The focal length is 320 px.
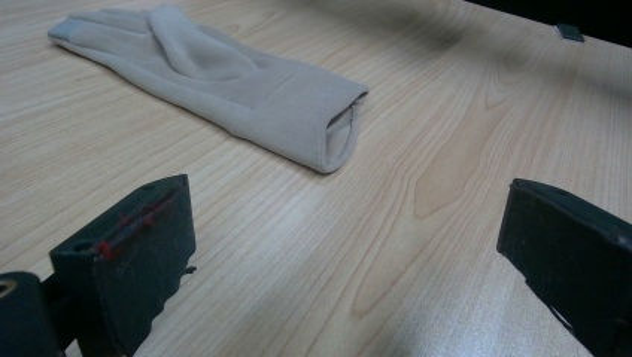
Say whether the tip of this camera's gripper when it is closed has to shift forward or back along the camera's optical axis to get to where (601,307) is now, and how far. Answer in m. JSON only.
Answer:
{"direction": "back", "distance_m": 0.052}

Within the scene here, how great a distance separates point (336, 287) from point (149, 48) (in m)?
0.222

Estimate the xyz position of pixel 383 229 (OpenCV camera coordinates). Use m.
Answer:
(0.031, 0.023, 0.149)

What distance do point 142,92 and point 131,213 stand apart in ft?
0.573

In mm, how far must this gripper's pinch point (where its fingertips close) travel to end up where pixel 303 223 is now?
39

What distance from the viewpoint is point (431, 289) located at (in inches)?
5.11

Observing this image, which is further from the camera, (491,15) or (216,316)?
(491,15)

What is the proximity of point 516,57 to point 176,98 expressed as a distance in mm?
300

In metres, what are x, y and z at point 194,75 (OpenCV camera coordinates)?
(-0.085, -0.072, 0.225)

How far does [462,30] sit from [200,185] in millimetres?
320

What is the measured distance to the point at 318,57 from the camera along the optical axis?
0.264m

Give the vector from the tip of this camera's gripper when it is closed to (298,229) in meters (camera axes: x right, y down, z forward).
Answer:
(-0.017, 0.015, 0.031)

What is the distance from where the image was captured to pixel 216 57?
23.7 centimetres

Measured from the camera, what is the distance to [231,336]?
11.1cm

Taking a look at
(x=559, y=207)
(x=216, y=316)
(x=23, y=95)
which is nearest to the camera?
(x=559, y=207)

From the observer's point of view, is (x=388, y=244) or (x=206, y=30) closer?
(x=388, y=244)

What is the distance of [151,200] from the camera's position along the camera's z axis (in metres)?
0.070

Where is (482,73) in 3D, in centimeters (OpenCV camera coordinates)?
(14.0, -8.9, 27.1)

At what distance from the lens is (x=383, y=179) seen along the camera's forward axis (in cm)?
17.2

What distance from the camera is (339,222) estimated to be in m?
0.149

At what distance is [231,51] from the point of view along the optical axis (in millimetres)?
245

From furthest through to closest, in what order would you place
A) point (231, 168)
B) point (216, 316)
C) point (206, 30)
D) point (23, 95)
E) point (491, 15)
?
point (491, 15)
point (206, 30)
point (23, 95)
point (231, 168)
point (216, 316)

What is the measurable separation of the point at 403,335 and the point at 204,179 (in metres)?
0.112

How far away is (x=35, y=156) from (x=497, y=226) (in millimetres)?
231

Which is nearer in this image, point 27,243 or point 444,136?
point 27,243

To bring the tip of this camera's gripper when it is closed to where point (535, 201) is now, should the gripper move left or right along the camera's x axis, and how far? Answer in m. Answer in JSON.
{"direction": "right", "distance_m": 0.042}

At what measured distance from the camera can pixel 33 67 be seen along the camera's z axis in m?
0.218
